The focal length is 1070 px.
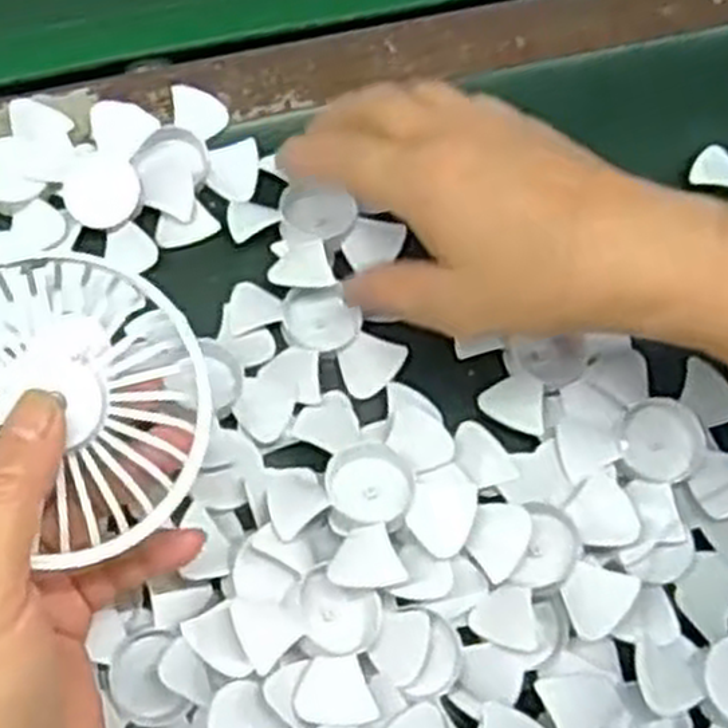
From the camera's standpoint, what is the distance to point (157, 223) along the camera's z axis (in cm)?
44.5

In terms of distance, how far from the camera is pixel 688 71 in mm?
523

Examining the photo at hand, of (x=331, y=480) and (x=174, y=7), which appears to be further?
(x=174, y=7)

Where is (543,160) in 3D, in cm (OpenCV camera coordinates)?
(6.1, -7.0, 37.0)

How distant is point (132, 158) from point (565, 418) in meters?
0.208

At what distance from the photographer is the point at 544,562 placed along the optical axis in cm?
41.0

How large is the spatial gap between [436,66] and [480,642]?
0.264m

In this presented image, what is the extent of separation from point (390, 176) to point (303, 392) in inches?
3.81

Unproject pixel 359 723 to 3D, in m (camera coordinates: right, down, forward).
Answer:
(-0.003, 0.122, 0.379)

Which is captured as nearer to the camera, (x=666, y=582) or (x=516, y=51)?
(x=666, y=582)

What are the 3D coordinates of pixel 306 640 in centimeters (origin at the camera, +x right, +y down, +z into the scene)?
(-2.1, 9.5, 38.1)

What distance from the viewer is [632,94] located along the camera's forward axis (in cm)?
51.7

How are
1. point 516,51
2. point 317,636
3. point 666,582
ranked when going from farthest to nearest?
point 516,51 > point 666,582 > point 317,636

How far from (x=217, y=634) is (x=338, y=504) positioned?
0.206ft

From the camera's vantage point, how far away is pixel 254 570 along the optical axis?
38.6cm

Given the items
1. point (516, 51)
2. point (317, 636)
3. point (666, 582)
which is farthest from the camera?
point (516, 51)

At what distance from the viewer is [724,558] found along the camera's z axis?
1.426ft

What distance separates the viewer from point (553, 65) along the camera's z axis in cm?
51.5

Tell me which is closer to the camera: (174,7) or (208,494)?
(208,494)

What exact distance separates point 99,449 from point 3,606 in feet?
0.229

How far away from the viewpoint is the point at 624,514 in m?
0.411

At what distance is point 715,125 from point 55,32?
1.129ft

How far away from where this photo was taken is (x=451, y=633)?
40.3cm
